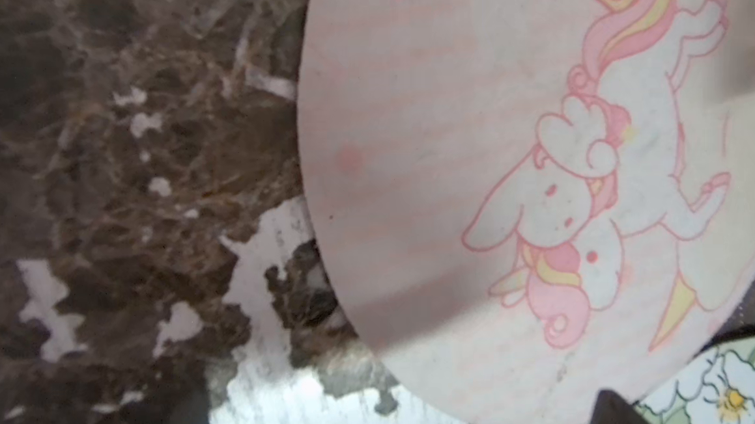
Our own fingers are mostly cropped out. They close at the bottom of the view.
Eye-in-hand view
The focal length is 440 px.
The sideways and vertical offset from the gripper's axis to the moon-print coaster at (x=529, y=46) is 3.4 centimeters to the right and 6.3 centimeters up.
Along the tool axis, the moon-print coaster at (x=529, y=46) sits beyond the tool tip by 5.1 centimeters.
